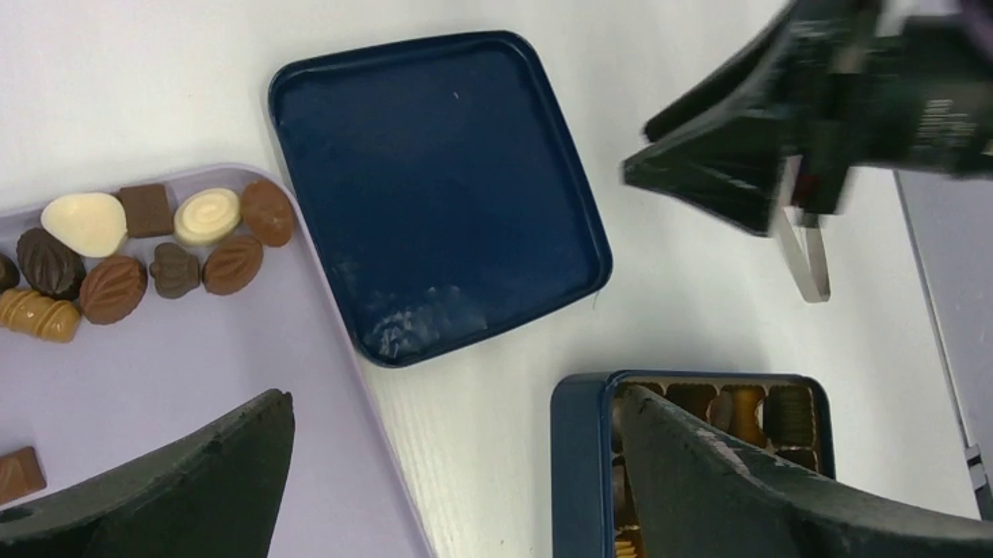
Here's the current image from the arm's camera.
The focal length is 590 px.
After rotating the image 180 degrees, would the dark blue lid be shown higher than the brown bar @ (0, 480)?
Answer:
no
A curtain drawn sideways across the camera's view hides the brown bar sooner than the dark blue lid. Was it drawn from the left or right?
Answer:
left
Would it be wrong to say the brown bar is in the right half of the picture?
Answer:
yes
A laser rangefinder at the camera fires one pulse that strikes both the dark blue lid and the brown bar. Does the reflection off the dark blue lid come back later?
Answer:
yes
